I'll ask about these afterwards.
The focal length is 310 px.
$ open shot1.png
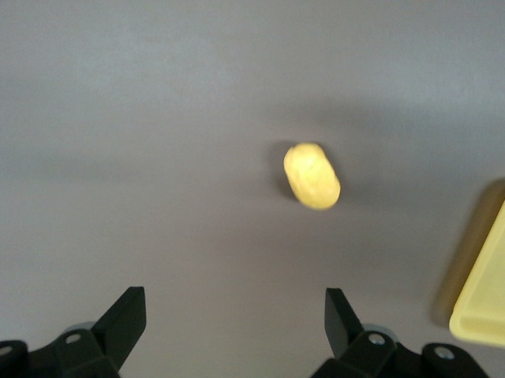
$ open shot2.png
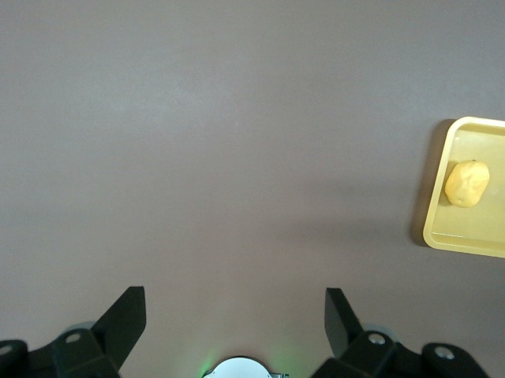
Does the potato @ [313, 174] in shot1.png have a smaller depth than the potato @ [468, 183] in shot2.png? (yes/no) yes
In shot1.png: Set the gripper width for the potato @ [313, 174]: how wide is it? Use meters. 0.056 meters
